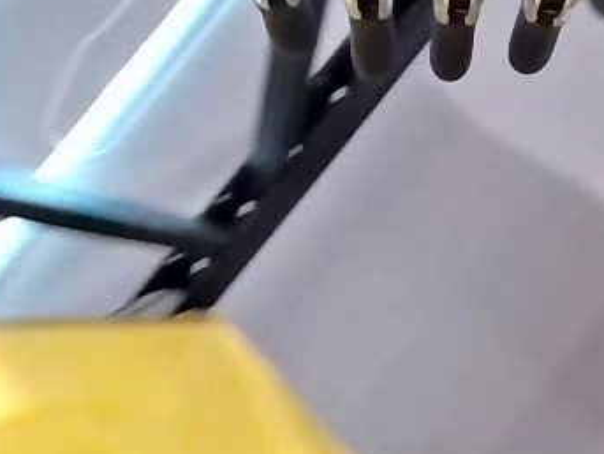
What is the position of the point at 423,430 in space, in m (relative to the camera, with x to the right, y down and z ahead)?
(0.135, 0.228, 0.608)

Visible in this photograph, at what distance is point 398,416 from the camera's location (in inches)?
24.49

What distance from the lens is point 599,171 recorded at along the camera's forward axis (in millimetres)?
576

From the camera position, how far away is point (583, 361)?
1.805 feet

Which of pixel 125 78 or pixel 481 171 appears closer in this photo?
pixel 481 171

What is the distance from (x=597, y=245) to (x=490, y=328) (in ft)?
0.499

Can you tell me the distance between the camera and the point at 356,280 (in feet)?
2.204

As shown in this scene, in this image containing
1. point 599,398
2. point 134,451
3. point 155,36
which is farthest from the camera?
point 155,36

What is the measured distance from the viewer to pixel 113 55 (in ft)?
3.002

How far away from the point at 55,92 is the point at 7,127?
0.097m

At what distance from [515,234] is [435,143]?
15.1 centimetres

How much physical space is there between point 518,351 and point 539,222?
148 millimetres

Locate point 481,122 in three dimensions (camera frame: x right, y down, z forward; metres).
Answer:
(0.217, -0.129, 0.642)

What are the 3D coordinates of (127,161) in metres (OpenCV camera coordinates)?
(-0.247, -0.097, 0.868)

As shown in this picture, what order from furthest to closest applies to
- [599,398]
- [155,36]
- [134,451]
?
[155,36]
[599,398]
[134,451]

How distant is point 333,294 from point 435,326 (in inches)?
5.21

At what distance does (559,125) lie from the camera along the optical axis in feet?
1.983

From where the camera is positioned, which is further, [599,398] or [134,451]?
[599,398]

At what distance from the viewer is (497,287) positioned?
60.1 cm

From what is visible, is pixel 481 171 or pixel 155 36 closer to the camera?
pixel 481 171

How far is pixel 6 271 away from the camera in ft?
3.012

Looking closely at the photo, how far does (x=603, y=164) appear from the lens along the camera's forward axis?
576 mm

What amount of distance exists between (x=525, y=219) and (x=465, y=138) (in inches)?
4.91
